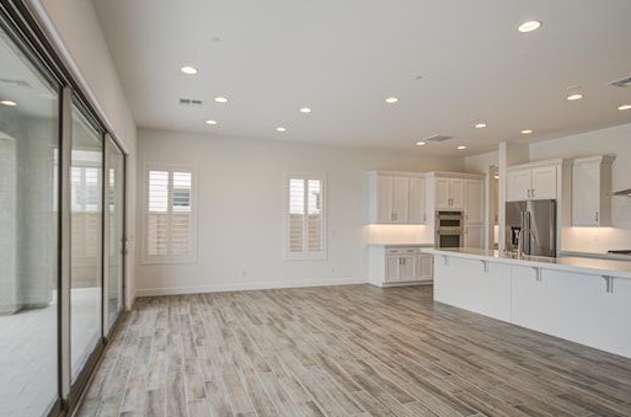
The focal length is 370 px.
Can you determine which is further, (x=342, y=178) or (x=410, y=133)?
(x=342, y=178)

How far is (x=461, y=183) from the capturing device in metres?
8.54

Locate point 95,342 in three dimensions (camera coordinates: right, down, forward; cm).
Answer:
(-223, 135, 372)

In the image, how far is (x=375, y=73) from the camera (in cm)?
387

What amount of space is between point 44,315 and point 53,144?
1066 mm

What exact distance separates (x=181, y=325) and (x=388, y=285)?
176 inches

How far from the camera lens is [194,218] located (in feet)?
22.3

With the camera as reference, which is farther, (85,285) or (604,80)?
(604,80)

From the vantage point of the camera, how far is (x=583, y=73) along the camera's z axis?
3.82m

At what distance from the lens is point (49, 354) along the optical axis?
2.30m

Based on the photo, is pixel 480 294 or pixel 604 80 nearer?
pixel 604 80

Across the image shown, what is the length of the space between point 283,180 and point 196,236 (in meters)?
2.04

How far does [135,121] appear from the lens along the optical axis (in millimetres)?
5920

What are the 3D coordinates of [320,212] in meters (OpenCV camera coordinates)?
(0.10, 0.06, 7.85)

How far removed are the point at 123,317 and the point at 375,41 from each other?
4.77 m

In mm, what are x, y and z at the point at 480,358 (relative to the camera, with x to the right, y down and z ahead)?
(1678, 1524, 3899)

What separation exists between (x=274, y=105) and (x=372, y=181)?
3.72 meters

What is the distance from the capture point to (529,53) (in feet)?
11.0

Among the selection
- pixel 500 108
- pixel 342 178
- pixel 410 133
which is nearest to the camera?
pixel 500 108

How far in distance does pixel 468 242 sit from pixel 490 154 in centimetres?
213

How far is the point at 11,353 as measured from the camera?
1806mm

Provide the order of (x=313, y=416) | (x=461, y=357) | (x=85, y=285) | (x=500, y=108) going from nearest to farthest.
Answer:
(x=313, y=416) < (x=85, y=285) < (x=461, y=357) < (x=500, y=108)

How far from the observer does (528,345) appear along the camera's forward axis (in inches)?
173
